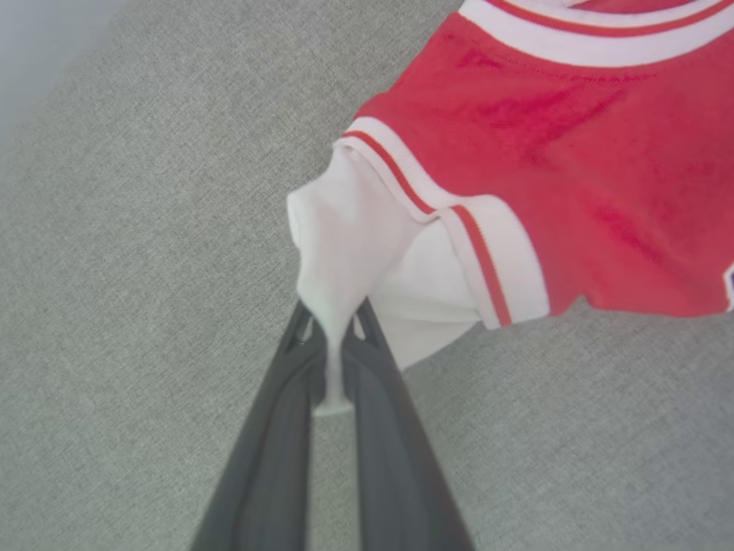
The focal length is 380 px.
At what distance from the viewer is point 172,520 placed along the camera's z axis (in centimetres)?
17.7

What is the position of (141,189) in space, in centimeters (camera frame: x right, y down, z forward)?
(-11.7, -4.5, 18.5)

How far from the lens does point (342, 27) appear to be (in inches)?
6.98

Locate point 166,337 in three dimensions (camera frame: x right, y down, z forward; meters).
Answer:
(-0.099, 0.030, 0.179)

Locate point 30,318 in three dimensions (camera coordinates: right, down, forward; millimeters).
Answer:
(-183, 24, 191)

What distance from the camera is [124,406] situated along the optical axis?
18.1 cm

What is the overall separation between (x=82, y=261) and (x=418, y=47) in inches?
7.93

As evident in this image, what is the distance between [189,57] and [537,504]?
275 millimetres

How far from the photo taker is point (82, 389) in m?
0.18

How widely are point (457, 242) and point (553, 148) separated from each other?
2.41 inches

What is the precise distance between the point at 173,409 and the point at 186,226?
9.0 cm

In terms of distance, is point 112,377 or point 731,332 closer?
point 731,332

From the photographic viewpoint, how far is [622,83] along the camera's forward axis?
14.9 cm

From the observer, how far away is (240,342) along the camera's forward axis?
175 millimetres

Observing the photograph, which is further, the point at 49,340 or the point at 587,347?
the point at 49,340

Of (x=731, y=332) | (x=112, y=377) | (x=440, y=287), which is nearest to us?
(x=440, y=287)

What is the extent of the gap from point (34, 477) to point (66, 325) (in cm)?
8.5

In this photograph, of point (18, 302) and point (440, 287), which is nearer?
point (440, 287)

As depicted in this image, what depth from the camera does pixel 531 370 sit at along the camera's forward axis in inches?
6.40

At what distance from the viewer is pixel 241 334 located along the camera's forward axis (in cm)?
17.5

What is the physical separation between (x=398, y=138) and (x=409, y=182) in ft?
0.06

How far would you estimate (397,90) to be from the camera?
15.6 centimetres

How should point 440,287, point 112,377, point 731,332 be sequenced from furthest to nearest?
point 112,377 > point 731,332 > point 440,287
